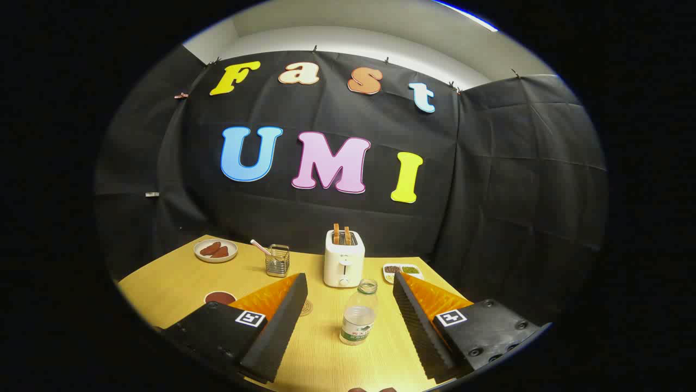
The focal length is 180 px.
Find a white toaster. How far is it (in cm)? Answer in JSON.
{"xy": [344, 256], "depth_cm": 47.3}
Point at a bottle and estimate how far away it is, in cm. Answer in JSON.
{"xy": [361, 308], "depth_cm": 23.4}
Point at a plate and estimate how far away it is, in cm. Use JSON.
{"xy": [206, 243], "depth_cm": 56.5}
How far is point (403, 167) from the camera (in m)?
0.848
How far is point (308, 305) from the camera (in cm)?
37.6
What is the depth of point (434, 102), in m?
0.856
